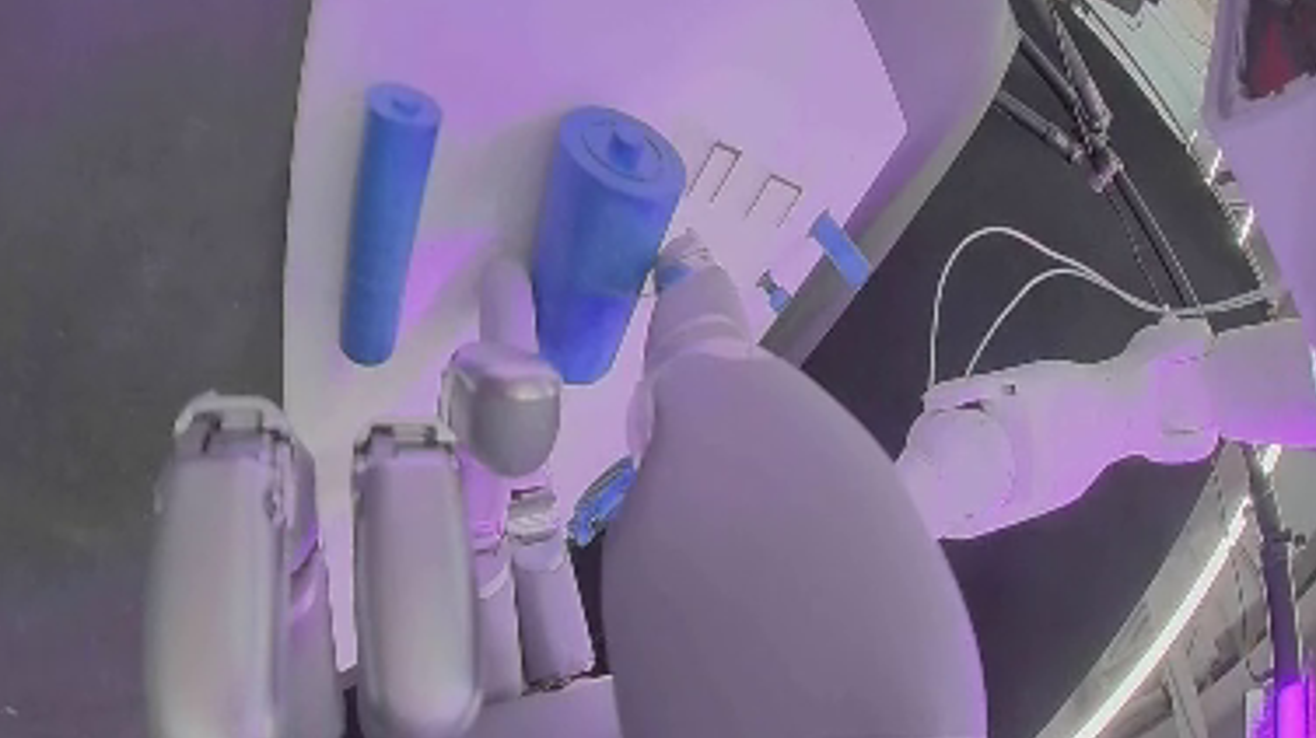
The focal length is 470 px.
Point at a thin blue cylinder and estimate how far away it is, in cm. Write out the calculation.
Location: (390, 215)
Opposite edges: (369, 366), (405, 88)
Span in the image = √((405 - 369)² + (366 - 88)²) = 280 px
Physical span ≈ 4.9 cm
Distance = focal length × physical span / span in the image = 470 × 4.9 / 280 = 8.2 cm
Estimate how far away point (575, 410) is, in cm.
23.8
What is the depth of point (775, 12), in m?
0.128
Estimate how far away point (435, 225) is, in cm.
10.7
